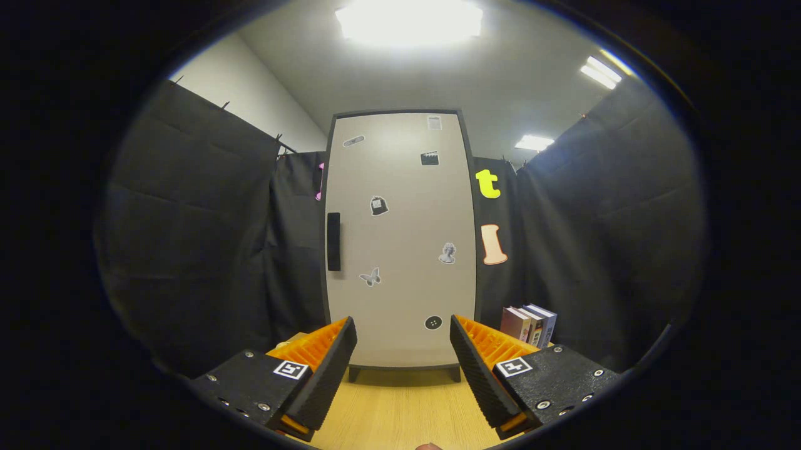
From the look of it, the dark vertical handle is 45.2 cm from the camera.
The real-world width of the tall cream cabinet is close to 34.6 cm.
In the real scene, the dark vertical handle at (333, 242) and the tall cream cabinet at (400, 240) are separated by 15.6 cm, point to point.
